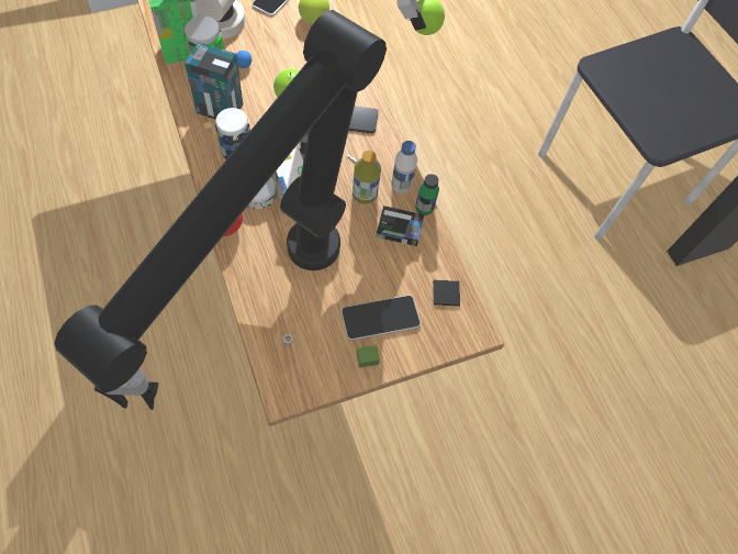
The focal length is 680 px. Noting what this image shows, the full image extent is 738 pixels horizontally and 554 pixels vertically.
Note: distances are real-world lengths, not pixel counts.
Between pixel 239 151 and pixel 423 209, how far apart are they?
1.985 feet

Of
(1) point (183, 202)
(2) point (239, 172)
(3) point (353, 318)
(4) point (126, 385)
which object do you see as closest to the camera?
(2) point (239, 172)

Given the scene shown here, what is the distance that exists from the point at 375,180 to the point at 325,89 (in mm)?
462

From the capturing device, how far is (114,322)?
0.946 m

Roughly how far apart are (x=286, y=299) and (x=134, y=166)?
130.0cm

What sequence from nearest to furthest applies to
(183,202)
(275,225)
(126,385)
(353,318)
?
1. (126,385)
2. (353,318)
3. (275,225)
4. (183,202)

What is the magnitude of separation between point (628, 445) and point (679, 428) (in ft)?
0.569

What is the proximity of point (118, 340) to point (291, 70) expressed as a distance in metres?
0.896

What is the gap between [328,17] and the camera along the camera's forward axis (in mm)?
1028

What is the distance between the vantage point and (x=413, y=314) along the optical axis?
141.4cm

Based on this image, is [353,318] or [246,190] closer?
[246,190]

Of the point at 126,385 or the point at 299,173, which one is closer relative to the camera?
the point at 126,385

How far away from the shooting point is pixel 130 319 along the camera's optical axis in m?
0.951

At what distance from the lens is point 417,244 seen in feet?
4.922

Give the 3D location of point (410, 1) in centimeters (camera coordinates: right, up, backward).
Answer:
(8.3, 55.6, -138.4)

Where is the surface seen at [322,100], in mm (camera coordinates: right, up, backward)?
(-70, 265, -1022)

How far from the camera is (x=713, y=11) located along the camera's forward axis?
6.995ft

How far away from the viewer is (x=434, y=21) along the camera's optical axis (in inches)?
57.70

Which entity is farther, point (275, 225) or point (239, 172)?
point (275, 225)

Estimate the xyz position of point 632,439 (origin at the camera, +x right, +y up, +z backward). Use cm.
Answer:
(79.0, -48.7, -210.3)

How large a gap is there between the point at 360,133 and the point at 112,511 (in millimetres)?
1262

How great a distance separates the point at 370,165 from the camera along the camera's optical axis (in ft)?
4.708

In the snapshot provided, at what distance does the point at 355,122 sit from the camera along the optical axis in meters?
1.632
